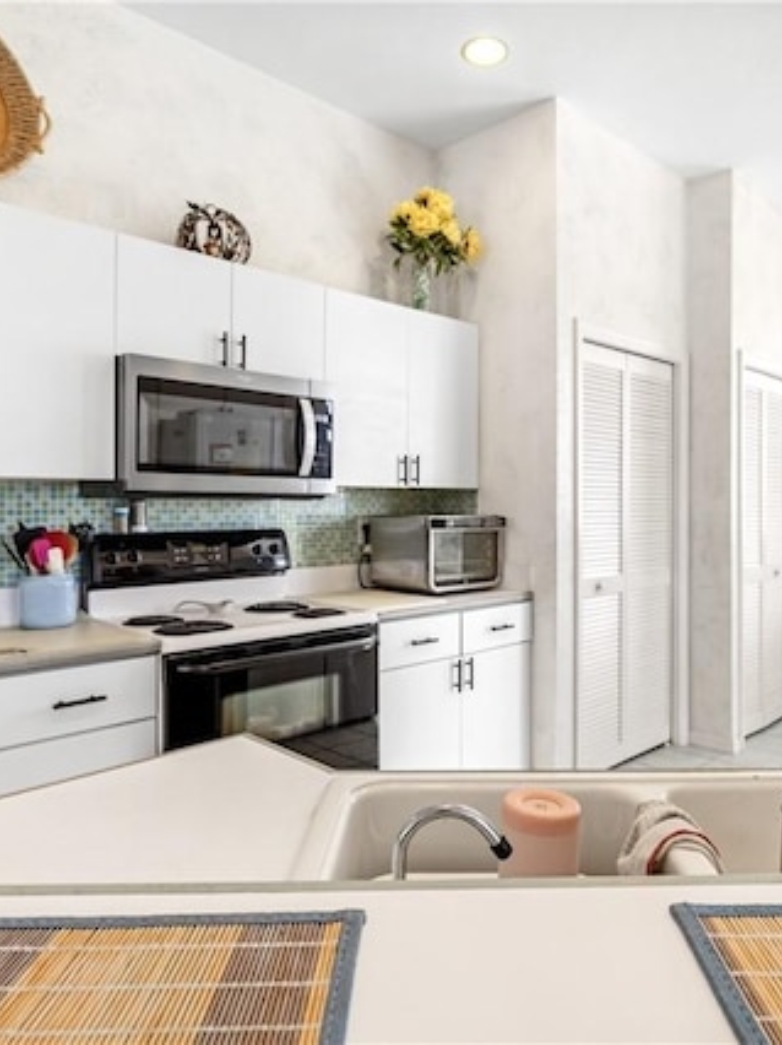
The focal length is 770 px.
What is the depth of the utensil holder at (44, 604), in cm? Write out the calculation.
Edges: (18, 601), (78, 601)
Physical span ≈ 18.8 cm
Span in the image = 78 - 18 = 60 px
Depth = focal length · physical span / span in the image = 770 · 18.8 / 60 = 241.3 cm
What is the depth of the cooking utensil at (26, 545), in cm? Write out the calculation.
Edges: (39, 524), (22, 566)
Physical span ≈ 14.3 cm
Span in the image = √((39 - 22)² + (566 - 524)²) = 45 px
Depth = focal length · physical span / span in the image = 770 · 14.3 / 45 = 244.7 cm
